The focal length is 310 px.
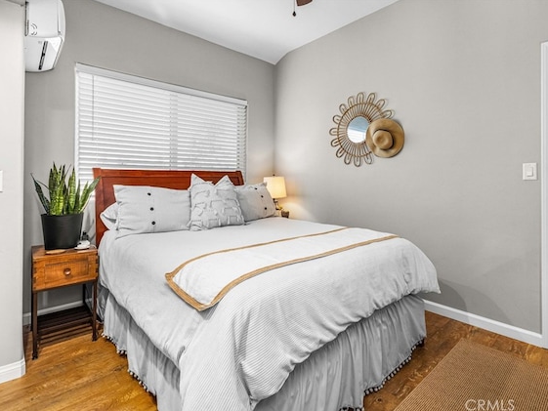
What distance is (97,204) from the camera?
2.75 m

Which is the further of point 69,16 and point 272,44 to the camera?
point 272,44

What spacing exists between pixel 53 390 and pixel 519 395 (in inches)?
99.9

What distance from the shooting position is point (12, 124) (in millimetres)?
1859

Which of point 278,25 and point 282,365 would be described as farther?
point 278,25

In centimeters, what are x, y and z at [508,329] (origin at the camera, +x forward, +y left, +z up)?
(233, -177, -93)

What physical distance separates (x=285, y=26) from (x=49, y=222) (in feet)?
9.52

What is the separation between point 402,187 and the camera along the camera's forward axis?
2934 mm

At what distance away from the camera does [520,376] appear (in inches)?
72.2

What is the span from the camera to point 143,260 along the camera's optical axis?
1795mm

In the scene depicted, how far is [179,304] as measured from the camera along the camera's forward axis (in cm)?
140

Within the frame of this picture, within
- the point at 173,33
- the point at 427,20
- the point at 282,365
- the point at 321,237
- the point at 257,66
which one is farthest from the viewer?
the point at 257,66

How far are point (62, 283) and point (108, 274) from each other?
299 millimetres

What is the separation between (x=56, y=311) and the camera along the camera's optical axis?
2690mm

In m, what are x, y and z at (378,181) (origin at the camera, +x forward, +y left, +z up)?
(3.13, -1.05, 0.24)

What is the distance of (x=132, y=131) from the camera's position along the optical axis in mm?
3116

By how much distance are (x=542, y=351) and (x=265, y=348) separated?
7.05ft

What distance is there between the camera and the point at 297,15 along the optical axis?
3.17 m

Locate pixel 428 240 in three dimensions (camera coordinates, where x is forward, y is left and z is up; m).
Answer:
(2.78, -1.38, -0.31)

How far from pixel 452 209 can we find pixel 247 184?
7.80ft

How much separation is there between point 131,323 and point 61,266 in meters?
0.69

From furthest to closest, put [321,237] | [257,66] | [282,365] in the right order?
[257,66], [321,237], [282,365]

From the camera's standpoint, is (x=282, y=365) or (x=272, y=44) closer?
(x=282, y=365)
